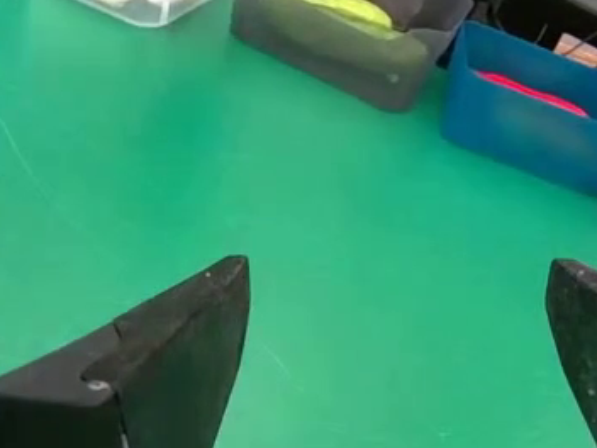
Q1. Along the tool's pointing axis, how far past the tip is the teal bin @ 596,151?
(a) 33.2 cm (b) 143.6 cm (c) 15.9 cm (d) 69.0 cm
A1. a

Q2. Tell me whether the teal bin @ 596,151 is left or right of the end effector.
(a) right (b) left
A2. a

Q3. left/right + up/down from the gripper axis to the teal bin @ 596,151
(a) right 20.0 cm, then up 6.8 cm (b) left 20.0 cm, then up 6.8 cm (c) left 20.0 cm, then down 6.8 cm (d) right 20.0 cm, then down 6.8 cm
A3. d

